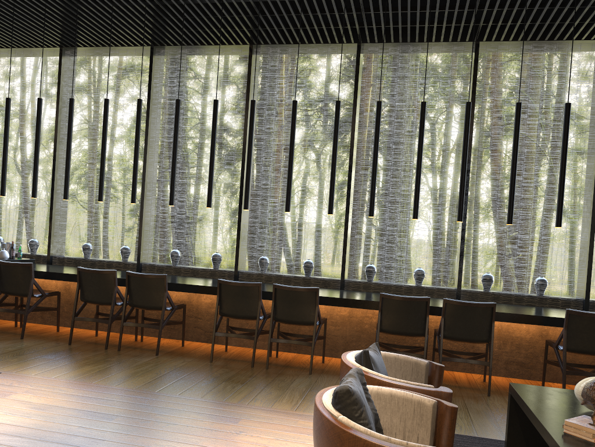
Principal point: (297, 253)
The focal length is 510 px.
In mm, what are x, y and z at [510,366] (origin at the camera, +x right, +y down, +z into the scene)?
(2200, 1159, 5314)

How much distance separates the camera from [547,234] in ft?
60.4

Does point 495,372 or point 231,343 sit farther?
point 231,343

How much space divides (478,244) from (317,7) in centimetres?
1472

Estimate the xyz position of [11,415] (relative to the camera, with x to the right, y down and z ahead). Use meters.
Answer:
(-1.83, 1.04, 3.30)

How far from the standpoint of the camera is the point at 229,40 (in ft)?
23.5

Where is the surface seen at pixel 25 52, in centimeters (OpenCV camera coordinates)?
(-421, -312, 796)

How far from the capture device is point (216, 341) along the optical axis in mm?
5986

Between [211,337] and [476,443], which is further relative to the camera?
[211,337]

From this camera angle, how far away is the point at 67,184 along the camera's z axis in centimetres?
642

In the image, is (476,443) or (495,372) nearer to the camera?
(476,443)

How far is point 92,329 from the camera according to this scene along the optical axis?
632cm

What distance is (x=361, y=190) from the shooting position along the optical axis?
19.8m

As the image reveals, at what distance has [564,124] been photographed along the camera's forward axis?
5.23m

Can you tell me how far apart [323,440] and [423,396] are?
69 centimetres

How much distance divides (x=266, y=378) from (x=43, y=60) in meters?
6.36

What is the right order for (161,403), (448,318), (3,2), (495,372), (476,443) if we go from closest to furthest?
(476,443)
(161,403)
(448,318)
(495,372)
(3,2)

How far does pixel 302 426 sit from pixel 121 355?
8.01ft

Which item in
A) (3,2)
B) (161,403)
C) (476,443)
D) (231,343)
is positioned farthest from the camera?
(3,2)

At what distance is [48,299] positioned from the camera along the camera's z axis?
21.2 ft

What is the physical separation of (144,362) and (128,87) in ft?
64.3

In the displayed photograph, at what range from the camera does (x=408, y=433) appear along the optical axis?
7.69 ft

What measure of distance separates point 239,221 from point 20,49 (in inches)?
175
